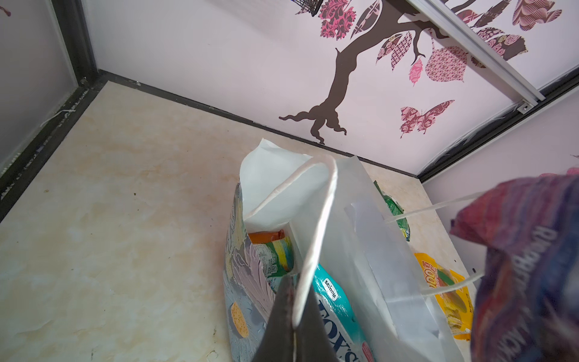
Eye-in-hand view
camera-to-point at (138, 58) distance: 463mm
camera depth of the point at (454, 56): 551mm
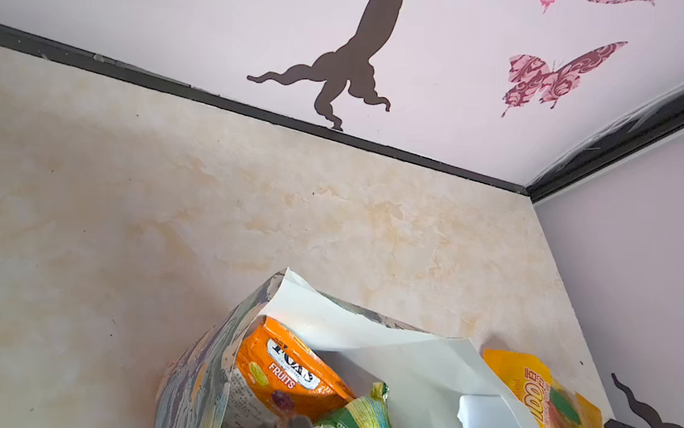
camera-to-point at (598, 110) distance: 844mm
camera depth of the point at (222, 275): 445mm
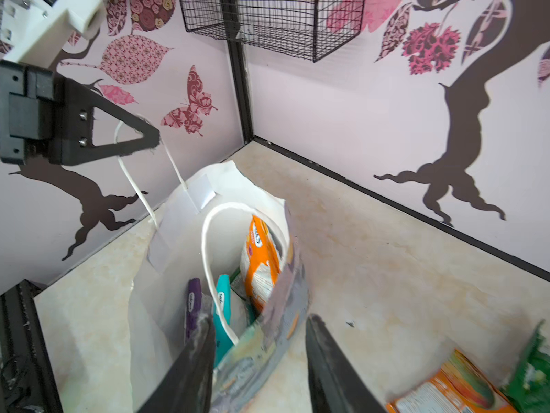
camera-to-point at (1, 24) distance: 177mm
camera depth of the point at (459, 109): 446mm
